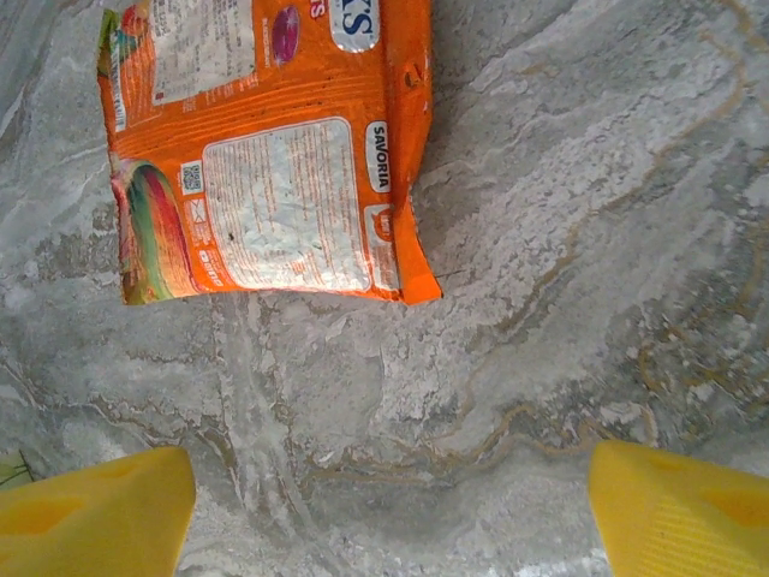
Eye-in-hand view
Question: For the tool to point directly at the orange packet, does it move up or down in the camera picture?
Answer: up

Question: How far should the end effector advance along its axis to be level with the orange packet?
Answer: 98 mm

Question: Would you need to slide right to line up with the orange packet?
Answer: no

